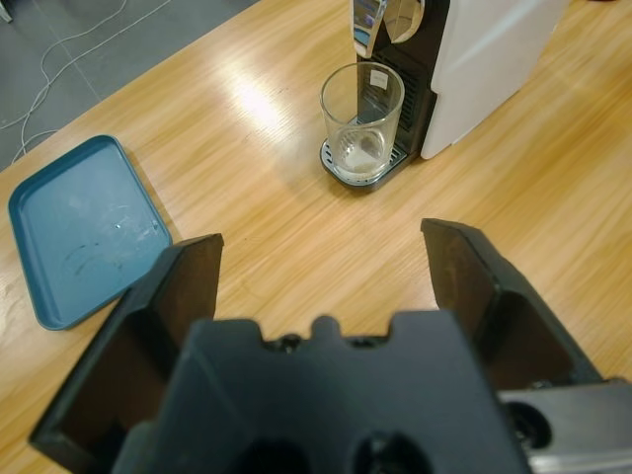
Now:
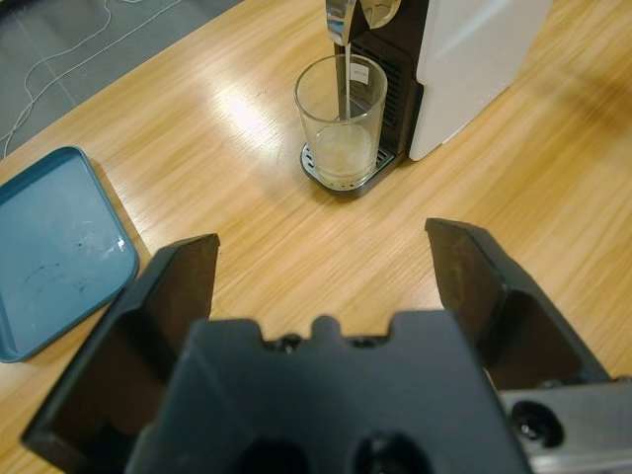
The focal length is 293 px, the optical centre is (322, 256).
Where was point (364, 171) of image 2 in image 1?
[379, 168]
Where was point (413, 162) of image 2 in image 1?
[424, 160]
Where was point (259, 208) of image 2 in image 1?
[280, 199]
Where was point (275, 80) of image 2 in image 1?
[296, 77]
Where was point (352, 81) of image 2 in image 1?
[371, 86]
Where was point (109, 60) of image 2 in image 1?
[124, 44]
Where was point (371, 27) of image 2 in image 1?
[393, 41]
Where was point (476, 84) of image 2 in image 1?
[486, 90]
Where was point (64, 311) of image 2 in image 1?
[104, 286]
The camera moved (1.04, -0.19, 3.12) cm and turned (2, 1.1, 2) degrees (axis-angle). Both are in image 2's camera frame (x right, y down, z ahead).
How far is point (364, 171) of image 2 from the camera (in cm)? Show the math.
Same point in image 1: (379, 168)
Lens distortion: small
Corrected for the turn = (379, 168) rotated by (-2, -1.1, -2) degrees = (370, 178)
Shift in y = 178 − 171 = 7 px, too small to triangulate
Depth by eye ≈ 28.4 cm
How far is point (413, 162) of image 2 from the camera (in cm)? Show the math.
Same point in image 1: (424, 160)
Lens distortion: small
Corrected for the turn = (424, 160) rotated by (-2, -1.1, -2) degrees = (413, 168)
Shift in y = 168 − 162 = 6 px, too small to triangulate
Depth by eye ≈ 32.3 cm
